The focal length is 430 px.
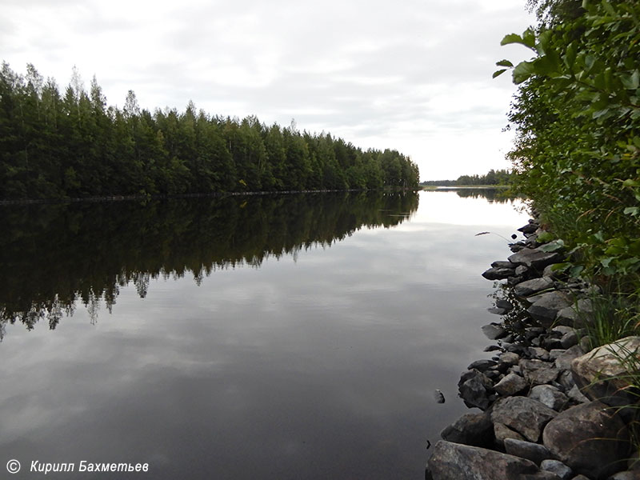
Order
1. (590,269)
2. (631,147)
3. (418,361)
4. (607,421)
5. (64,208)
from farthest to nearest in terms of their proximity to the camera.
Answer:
(64,208), (418,361), (607,421), (590,269), (631,147)

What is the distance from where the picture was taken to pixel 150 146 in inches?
2854

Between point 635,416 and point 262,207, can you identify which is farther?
point 262,207

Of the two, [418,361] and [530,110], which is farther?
[530,110]

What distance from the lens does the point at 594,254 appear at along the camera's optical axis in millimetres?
3094

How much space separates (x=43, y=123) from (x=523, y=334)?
6446 centimetres

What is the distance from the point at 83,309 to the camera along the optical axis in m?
11.7

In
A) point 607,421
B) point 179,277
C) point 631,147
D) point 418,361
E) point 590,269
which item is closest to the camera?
point 631,147

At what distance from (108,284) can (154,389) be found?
27.5 ft

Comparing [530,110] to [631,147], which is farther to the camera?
[530,110]

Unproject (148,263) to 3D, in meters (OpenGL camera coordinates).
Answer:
(-7.12, -0.98, -17.83)

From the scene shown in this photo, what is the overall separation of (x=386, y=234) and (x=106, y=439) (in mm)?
24376

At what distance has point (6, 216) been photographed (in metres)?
36.4

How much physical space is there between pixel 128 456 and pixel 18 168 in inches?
2286

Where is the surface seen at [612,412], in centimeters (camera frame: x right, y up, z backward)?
(343, -202, -505)

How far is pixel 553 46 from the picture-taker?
8.76 ft

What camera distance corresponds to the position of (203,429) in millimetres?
6113

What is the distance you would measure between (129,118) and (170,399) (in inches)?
3127

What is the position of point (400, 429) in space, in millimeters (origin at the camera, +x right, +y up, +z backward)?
(1142, -2688, -6109)

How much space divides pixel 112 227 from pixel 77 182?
36.0 m

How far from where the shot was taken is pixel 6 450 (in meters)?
5.60

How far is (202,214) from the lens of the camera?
132 ft

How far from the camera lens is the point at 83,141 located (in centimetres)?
6116
